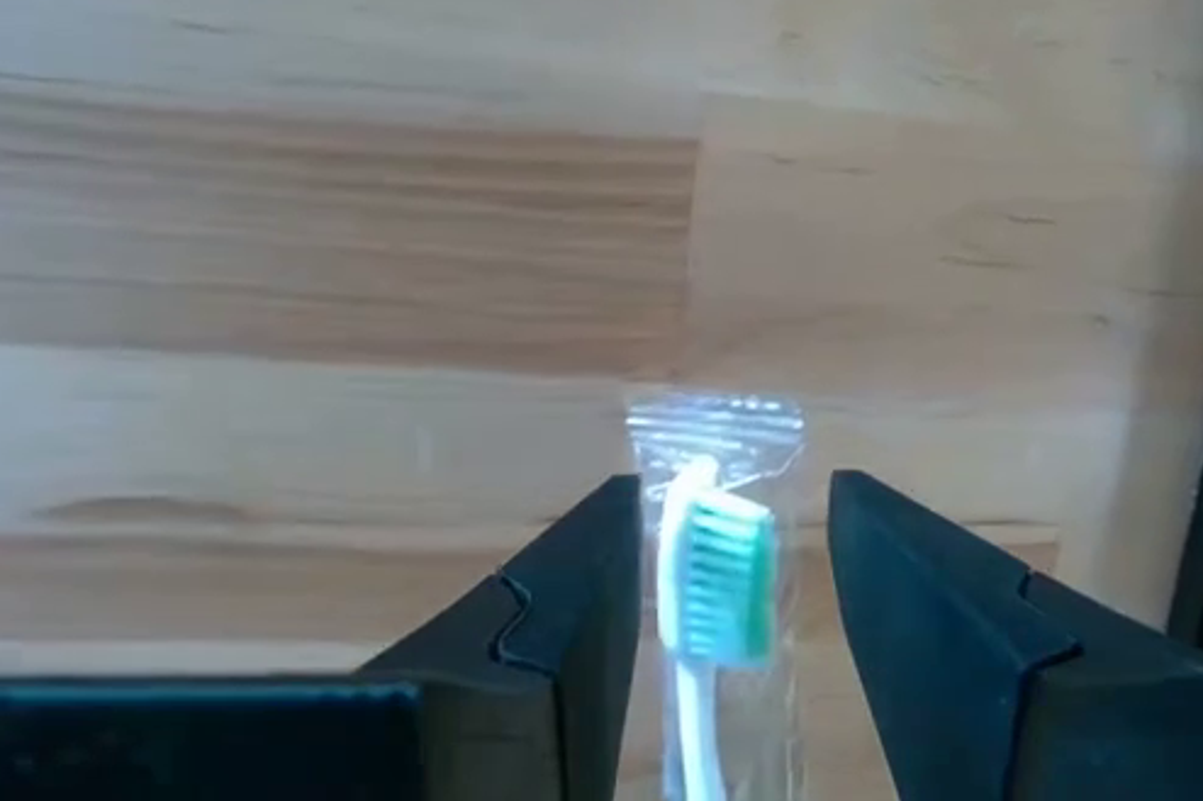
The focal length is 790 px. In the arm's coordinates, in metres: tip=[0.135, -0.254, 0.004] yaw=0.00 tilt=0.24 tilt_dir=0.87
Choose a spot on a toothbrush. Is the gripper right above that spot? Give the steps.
Toothbrush: at (714, 527)
Spot straight below the gripper: (720, 459)
Error right in the picture ≈ -0.003 m
Error up in the picture ≈ -0.008 m
Picture right, in the arm's axes = (cos(yaw), sin(yaw)) = (cos(0.00), sin(0.00)) = (1.000, 0.000)
Picture up, in the arm's axes = (-sin(yaw), cos(yaw)) = (0.000, 1.000)
Move = error right × picture right + error up × picture up = -0.003 × (1.000, 0.000) + (-0.008) × (0.000, 1.000) = (-0.003, -0.008) m
New position = tip + move = (0.135, -0.254) + (-0.003, -0.008) = (0.132, -0.262) m
Length of the move = √((-0.003)² + (-0.008)²) = 0.009 m
Lined up (within 0.02 m)? 0.009 < 0.02, so yes
